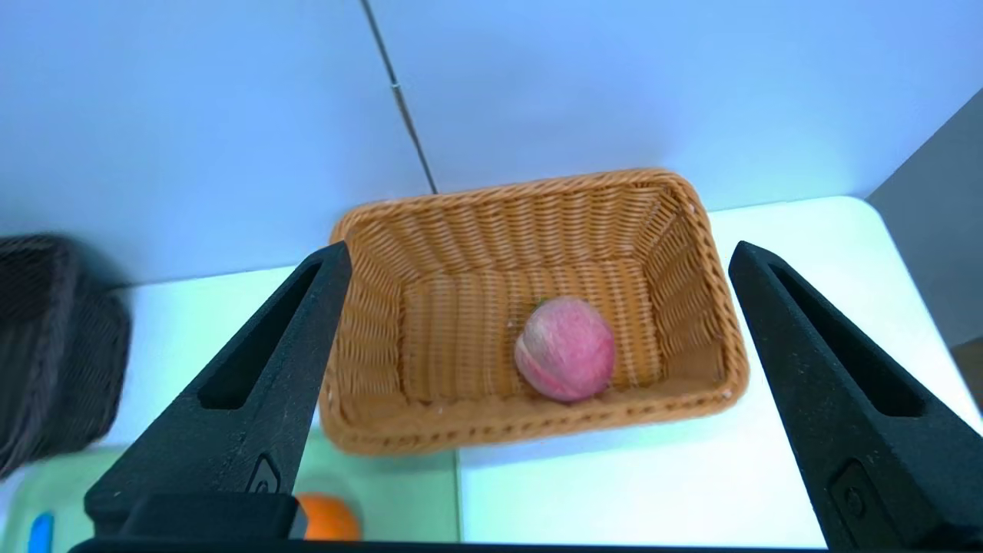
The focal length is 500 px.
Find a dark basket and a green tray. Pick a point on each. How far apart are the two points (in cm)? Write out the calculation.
Dark basket: pixel (63, 319), depth ≈ 38.2 cm
Green tray: pixel (397, 490), depth ≈ 39.9 cm
Offset across the image ≈ 29.0 cm
Depth offset = 39.9 − 38.2 = 1.7 cm
Total distance = √(offset across the image² + depth offset²) = √(29.0² + 1.7²) = 29.0 cm
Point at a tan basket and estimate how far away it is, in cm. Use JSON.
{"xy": [599, 236], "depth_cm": 43.9}
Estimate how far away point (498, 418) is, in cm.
33.1
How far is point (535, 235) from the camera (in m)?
0.437
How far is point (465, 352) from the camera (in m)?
0.432
